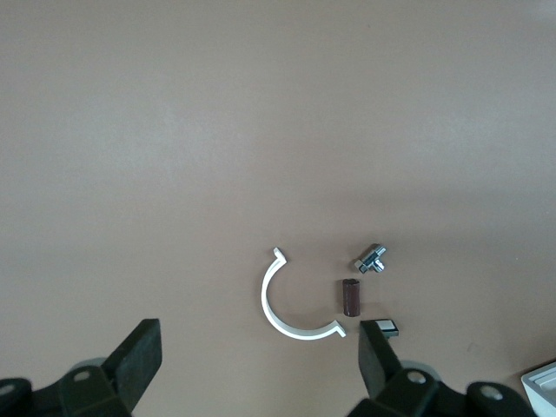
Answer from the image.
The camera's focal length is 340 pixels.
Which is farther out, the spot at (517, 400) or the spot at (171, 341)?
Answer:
the spot at (171, 341)
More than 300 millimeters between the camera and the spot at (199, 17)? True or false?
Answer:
true
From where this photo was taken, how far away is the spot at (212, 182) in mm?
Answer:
582 millimeters
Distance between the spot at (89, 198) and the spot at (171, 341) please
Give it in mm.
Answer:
298 millimeters
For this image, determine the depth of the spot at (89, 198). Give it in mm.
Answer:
583 millimeters
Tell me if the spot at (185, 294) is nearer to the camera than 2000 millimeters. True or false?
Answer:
true
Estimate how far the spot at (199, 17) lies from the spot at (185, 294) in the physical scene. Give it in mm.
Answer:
473 millimeters
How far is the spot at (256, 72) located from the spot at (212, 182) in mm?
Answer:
198 millimeters
